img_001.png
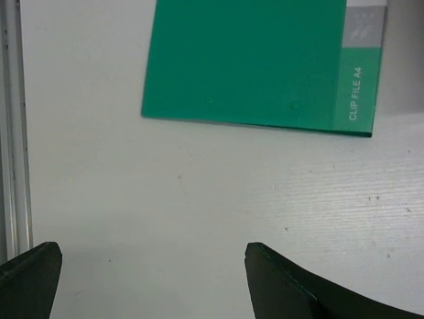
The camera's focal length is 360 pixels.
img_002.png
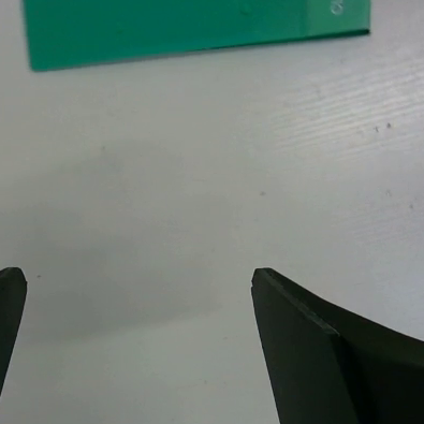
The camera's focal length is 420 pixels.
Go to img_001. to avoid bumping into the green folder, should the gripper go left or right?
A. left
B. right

A

